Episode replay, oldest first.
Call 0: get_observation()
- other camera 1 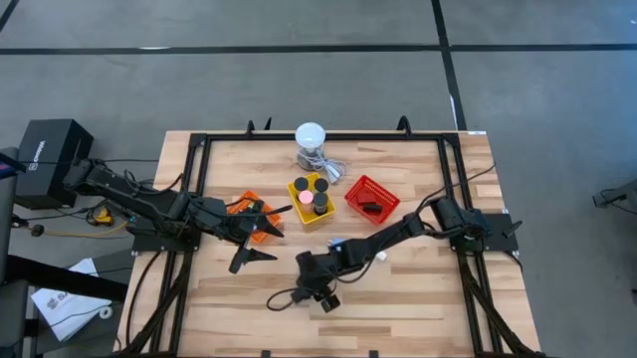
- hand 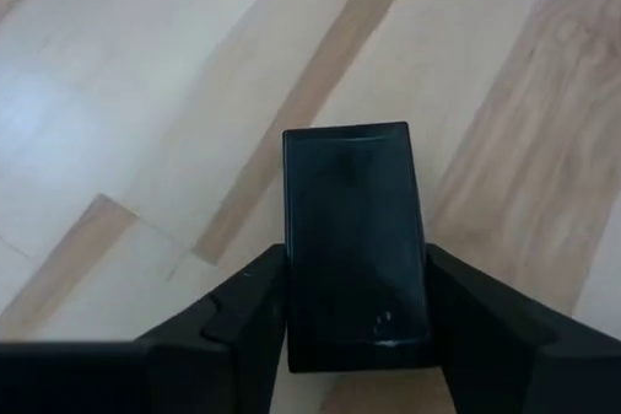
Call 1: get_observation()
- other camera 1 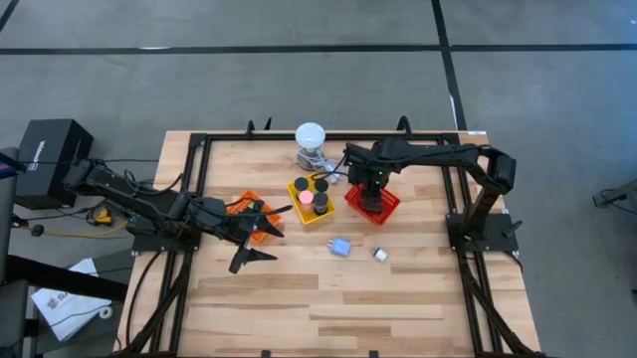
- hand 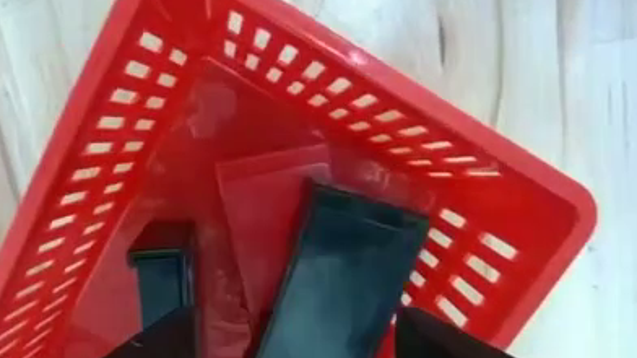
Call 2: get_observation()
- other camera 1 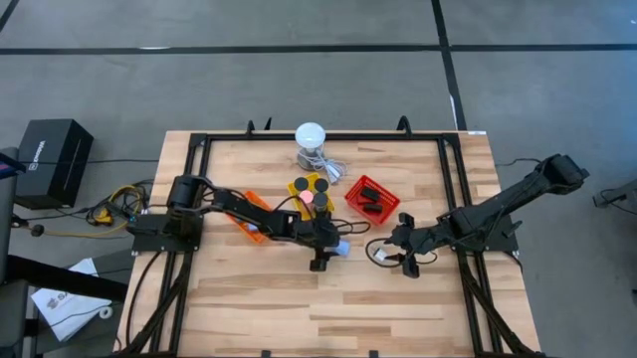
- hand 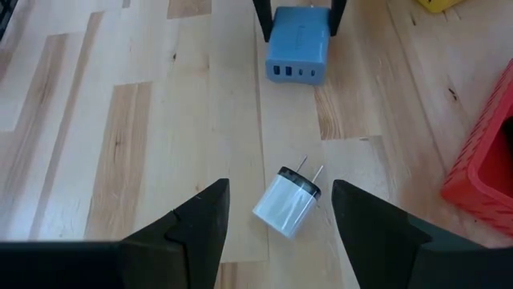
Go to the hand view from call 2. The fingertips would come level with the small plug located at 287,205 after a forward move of 0.03 m.
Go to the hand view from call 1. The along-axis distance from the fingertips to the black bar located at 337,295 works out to 0.04 m.
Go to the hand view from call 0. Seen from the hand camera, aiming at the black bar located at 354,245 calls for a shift up.
